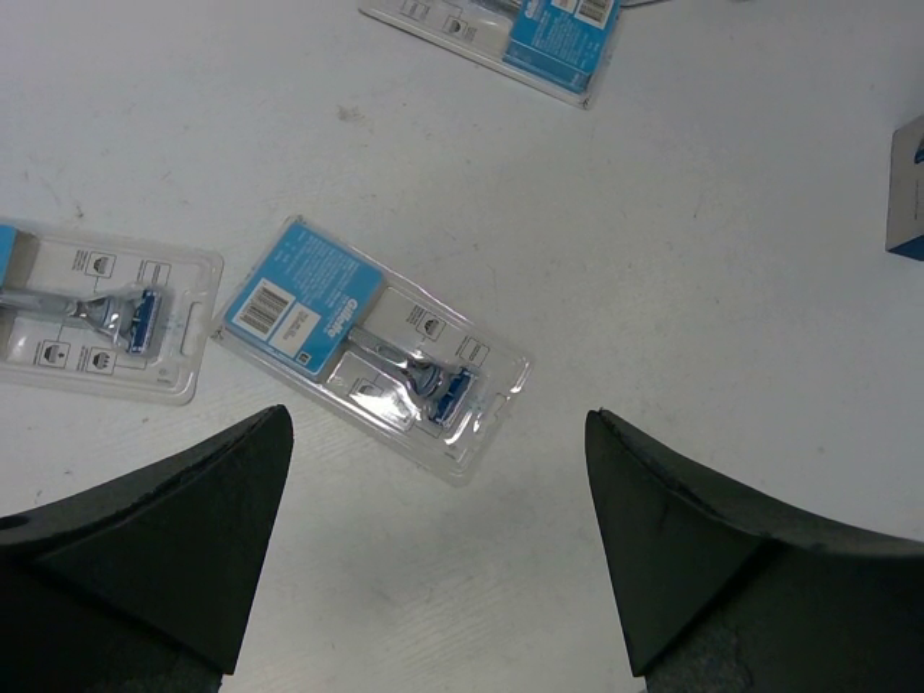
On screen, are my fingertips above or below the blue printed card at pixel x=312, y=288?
below
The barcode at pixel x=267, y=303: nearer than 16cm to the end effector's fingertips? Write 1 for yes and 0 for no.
0
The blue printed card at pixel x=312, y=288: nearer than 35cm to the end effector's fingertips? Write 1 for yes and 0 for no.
1
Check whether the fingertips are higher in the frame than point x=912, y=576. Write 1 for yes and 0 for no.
1
